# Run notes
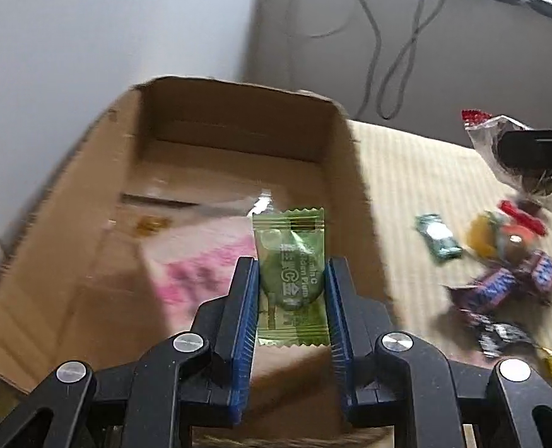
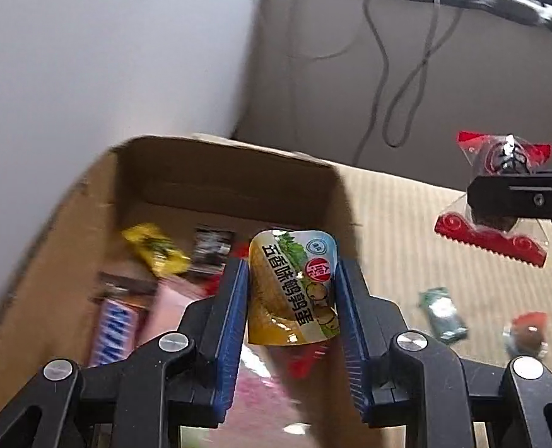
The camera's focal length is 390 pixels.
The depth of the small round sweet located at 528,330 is 242 mm.
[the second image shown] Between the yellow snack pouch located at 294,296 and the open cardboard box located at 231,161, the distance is 178 mm.
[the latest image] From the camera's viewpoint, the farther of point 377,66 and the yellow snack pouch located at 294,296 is point 377,66.
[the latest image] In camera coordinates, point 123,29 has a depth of 226 mm.
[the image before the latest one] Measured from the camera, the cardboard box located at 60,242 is 189 mm away.
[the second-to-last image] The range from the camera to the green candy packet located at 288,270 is 123 mm.
